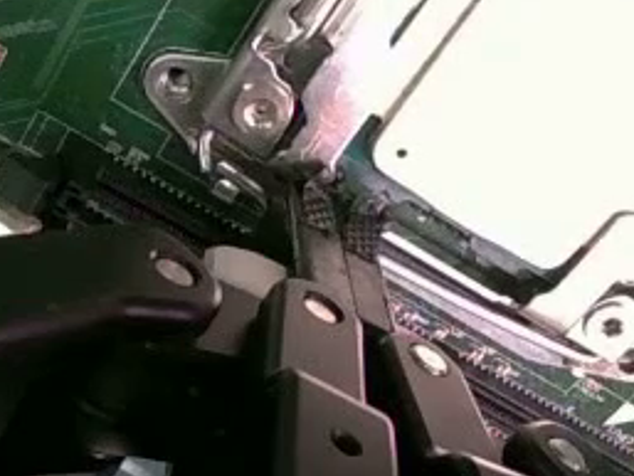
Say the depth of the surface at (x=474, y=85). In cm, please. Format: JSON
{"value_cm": 14.3}
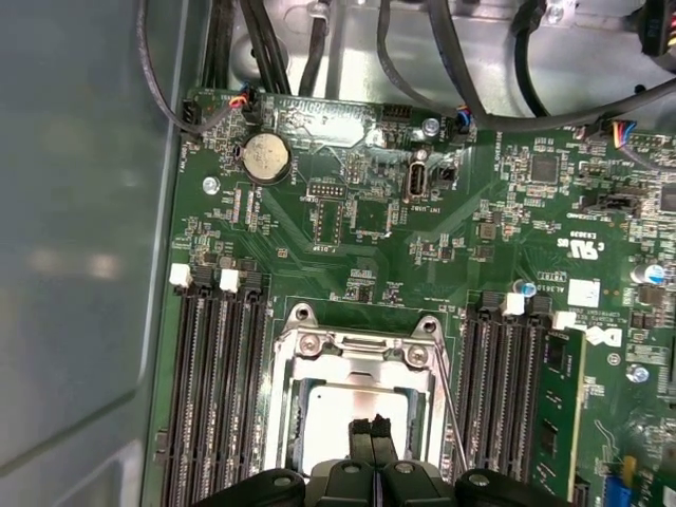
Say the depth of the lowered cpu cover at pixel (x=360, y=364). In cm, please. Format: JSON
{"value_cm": 17.6}
